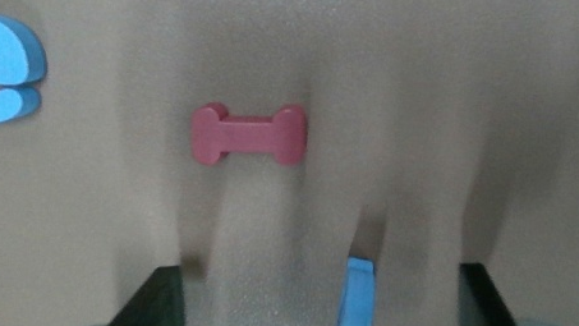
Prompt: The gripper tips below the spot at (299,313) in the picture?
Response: No.

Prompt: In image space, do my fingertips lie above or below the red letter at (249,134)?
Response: The fingertips appear below the red letter at (249,134) in the image.

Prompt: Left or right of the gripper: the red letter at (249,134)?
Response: Left, no doubt.

